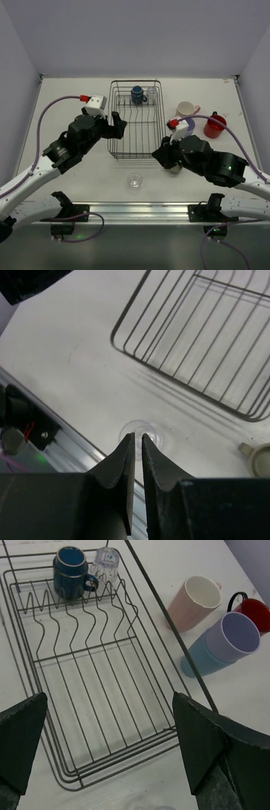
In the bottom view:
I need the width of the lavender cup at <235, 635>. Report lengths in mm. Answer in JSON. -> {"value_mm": 90}
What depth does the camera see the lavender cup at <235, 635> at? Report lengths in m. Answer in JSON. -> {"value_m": 0.411}
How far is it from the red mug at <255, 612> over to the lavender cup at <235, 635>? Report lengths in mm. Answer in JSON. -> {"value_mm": 184}
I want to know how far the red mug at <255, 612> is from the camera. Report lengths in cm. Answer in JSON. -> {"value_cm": 53.6}
